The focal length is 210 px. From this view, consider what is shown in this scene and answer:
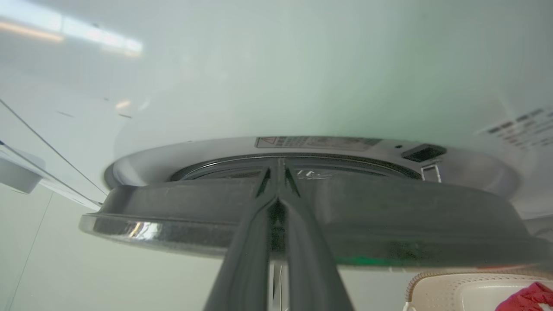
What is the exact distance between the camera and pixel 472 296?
0.445m

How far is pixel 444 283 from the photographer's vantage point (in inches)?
18.04

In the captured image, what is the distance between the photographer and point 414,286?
449 mm

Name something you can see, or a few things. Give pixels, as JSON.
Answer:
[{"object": "washing machine door", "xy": [388, 203]}]
